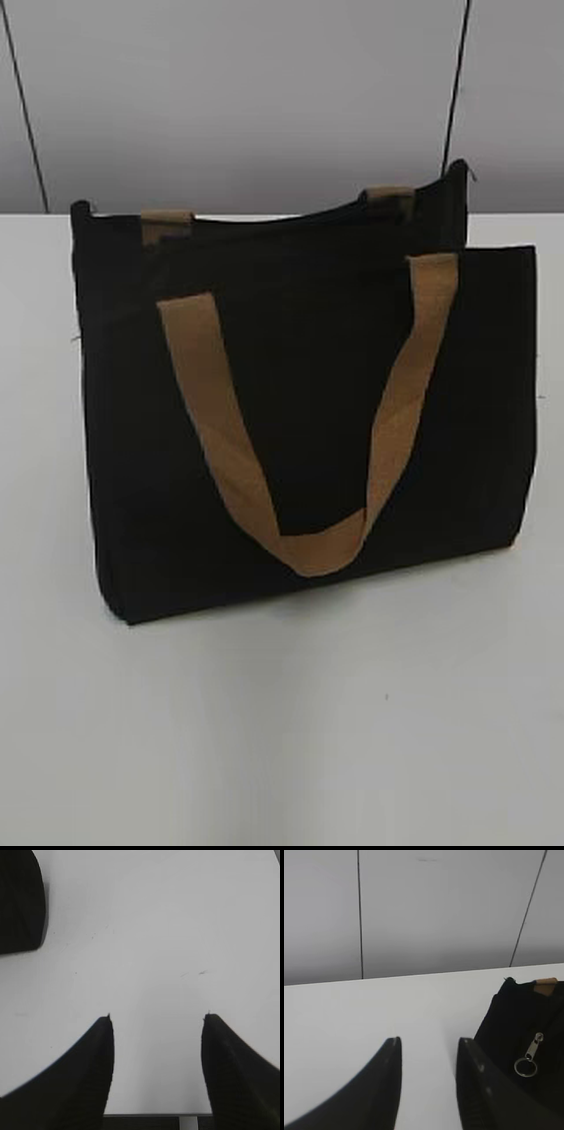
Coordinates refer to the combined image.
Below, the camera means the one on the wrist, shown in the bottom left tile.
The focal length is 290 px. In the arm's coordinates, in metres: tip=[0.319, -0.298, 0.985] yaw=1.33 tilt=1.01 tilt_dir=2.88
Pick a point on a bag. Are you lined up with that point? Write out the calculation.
Bag: pixel (6, 903)
Where the gripper would land if it went straight down: (149, 1120)
Gap right in the picture: about -0.174 m
Gap up in the picture: about 0.224 m
Picture right, in the arm's axes = (cos(yaw), sin(yaw)) = (cos(1.33), sin(1.33)) = (0.238, 0.971)
Picture up, in the arm's axes = (-sin(yaw), cos(yaw)) = (-0.971, 0.238)
Move = gap right * picture right + gap up * picture up = -0.174 * (0.238, 0.971) + 0.224 * (-0.971, 0.238) = (-0.259, -0.116) m
New position = tip + move = (0.319, -0.298) + (-0.259, -0.116) = (0.060, -0.414) m
Distance to move = sqrt((-0.259)^2 + (-0.116)^2) = 0.284 m
Lined up (within 0.02 m)? 0.284 >= 0.02, so no
